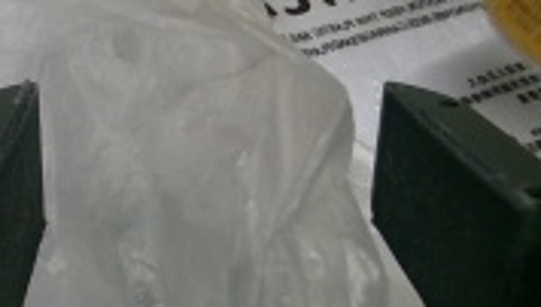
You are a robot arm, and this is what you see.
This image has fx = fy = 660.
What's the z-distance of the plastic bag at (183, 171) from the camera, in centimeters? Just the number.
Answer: 15.9
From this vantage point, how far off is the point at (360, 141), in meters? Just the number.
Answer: 0.187
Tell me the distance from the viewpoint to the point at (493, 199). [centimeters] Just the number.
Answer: 8.2
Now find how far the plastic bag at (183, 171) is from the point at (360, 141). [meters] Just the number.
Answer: 0.053
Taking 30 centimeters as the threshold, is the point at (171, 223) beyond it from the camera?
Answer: no
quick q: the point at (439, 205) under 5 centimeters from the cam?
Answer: no
